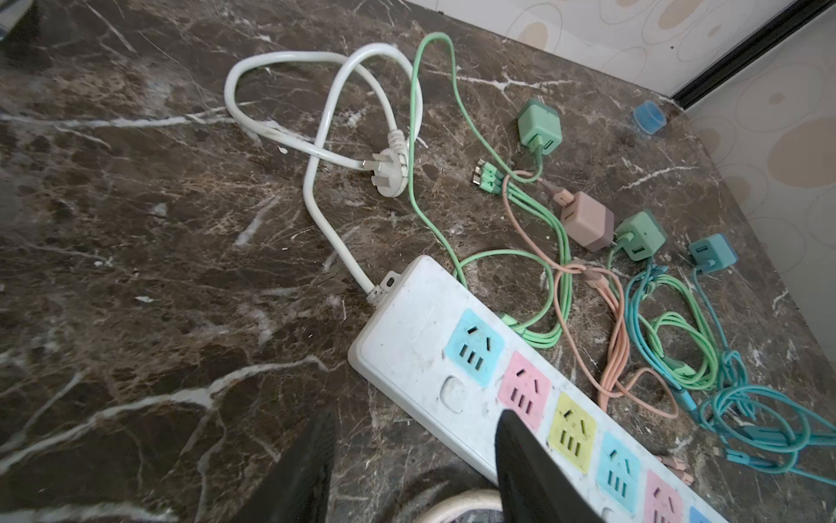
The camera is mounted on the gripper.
Query: Which image direction, right or left, takes a centred tool toward the pinkish-brown charger seen at (589, 219)? Return JSON.
Result: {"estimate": "right"}
Query: If this image were displayed normally, would the pinkish-brown charger seen at (589, 219) show up on the left or right half? Return JSON.
Result: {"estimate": "right"}
